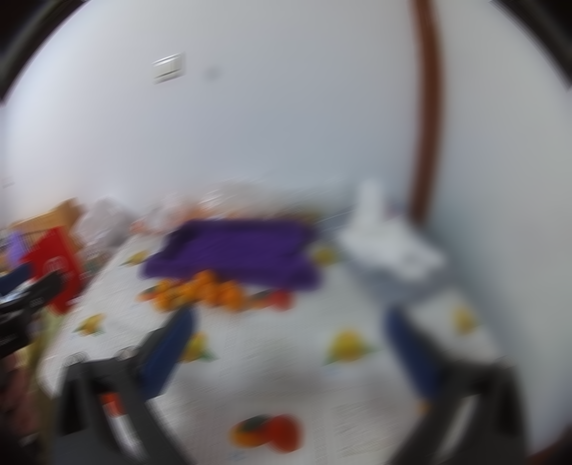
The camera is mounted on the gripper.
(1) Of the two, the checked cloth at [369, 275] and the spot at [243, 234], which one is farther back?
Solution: The spot at [243, 234]
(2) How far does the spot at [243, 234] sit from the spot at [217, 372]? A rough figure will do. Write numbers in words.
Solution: Three hundred eighty-one millimetres
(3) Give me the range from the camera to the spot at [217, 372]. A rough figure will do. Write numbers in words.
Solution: Two hundred sixty-two millimetres
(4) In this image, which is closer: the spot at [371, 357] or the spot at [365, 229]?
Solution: The spot at [371, 357]
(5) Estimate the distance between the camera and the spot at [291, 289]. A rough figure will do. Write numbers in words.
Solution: Four hundred eight millimetres
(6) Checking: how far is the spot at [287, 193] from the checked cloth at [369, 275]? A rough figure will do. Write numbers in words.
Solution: Three hundred seven millimetres
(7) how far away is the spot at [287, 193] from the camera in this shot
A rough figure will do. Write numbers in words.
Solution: Five hundred seventy-eight millimetres
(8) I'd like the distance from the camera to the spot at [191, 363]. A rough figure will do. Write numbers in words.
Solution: Two hundred sixty-nine millimetres
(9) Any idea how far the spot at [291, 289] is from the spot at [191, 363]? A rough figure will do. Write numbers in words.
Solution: Two hundred twenty-four millimetres
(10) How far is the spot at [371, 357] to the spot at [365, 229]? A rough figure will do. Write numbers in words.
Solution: Two hundred eighty millimetres
